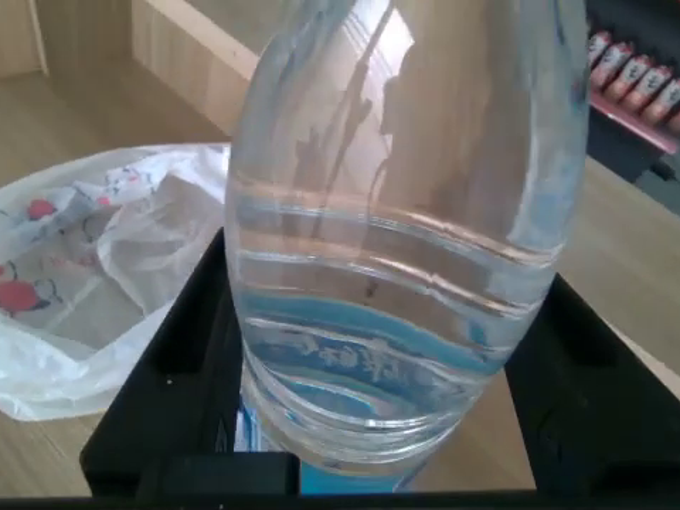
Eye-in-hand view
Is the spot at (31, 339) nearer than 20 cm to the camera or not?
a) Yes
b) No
b) No
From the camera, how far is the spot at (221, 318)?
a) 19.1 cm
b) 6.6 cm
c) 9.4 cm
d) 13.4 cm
c) 9.4 cm
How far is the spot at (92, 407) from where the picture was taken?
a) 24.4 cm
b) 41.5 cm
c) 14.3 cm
b) 41.5 cm
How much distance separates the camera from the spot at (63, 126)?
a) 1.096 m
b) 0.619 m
b) 0.619 m
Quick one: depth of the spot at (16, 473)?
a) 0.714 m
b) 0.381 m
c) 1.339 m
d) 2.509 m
b) 0.381 m
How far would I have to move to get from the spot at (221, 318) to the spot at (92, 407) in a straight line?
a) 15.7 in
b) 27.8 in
a) 15.7 in
